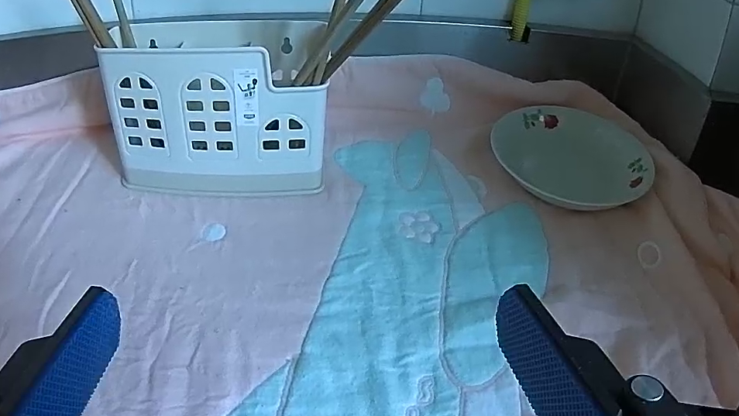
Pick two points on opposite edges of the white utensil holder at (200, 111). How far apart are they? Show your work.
True span: about 15.5 cm
Opposite edges: (211, 21), (211, 193)
Apparent span = 193 - 21 = 172 px
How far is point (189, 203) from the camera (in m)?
0.420
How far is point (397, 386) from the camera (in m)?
0.272
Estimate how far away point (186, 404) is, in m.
0.258
